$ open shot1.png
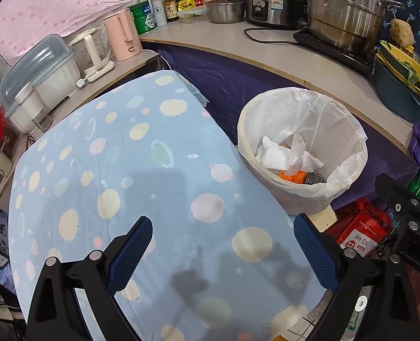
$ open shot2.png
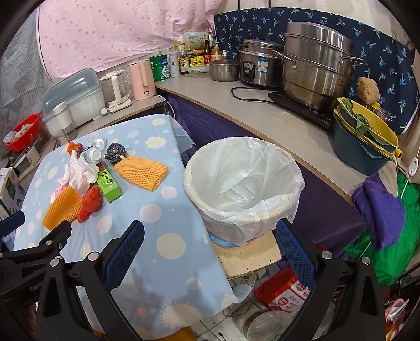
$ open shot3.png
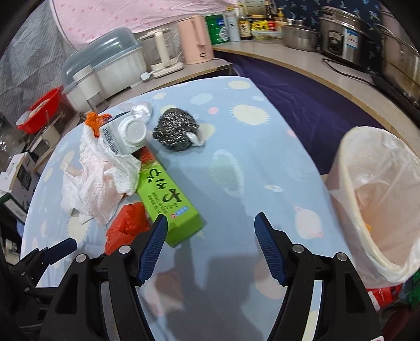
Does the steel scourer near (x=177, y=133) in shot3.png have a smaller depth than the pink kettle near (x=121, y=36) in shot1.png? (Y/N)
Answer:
Y.
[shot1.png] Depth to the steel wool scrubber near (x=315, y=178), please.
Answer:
Roughly 376 millimeters.
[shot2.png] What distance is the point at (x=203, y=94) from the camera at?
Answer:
Roughly 650 millimeters.
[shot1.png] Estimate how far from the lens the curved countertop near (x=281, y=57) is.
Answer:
Roughly 408 millimeters.
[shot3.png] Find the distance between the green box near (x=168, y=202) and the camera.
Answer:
Roughly 146 millimeters.
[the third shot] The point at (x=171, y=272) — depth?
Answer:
Roughly 134 millimeters.
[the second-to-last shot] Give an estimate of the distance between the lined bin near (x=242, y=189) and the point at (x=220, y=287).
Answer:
Roughly 355 millimeters.
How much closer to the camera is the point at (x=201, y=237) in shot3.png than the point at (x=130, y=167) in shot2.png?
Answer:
210 millimeters.
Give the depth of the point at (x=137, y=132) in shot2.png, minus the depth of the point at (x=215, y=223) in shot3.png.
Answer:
340 millimeters.
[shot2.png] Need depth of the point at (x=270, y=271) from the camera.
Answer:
Roughly 813 millimeters.
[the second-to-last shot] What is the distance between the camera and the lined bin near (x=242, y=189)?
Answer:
Roughly 532 millimeters.
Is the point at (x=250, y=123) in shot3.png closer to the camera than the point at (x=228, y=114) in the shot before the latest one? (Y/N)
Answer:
Y.
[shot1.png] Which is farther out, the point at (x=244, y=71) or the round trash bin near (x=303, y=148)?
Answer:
The point at (x=244, y=71).
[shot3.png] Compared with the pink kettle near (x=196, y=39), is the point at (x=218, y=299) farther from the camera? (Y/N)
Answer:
N.
